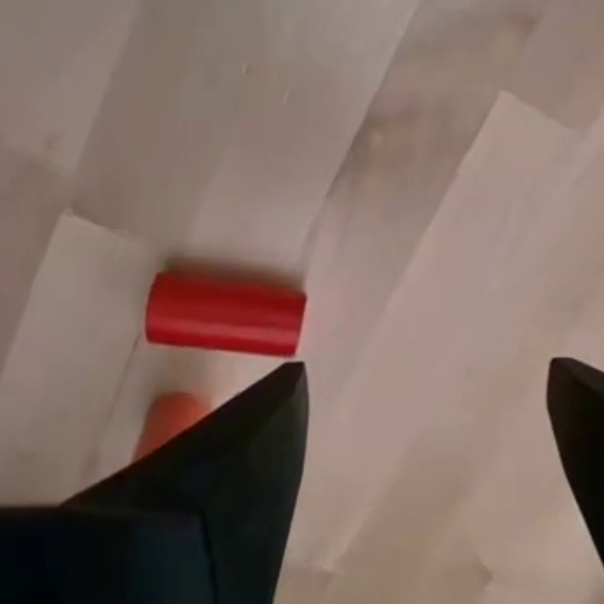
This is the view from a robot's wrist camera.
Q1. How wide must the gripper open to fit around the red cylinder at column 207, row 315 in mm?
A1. 28mm

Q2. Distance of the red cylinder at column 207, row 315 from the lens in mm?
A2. 222mm

